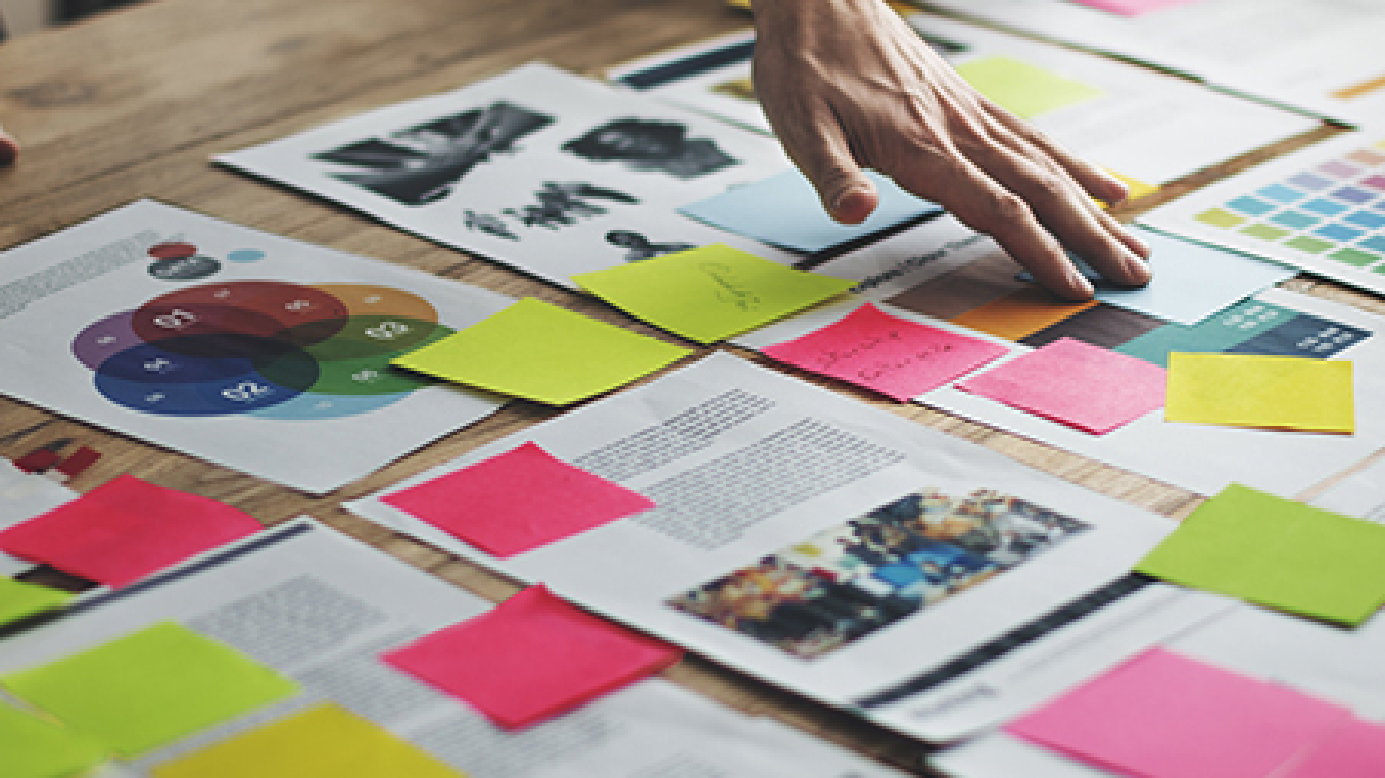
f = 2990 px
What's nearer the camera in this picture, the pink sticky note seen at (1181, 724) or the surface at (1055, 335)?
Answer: the pink sticky note seen at (1181, 724)
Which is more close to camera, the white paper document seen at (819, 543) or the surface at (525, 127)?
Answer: Closer: the white paper document seen at (819, 543)
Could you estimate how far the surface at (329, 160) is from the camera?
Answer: Approximately 1.38 meters.
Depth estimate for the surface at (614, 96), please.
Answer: 1.47 meters.
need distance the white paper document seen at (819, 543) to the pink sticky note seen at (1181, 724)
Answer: I get 0.16 meters.
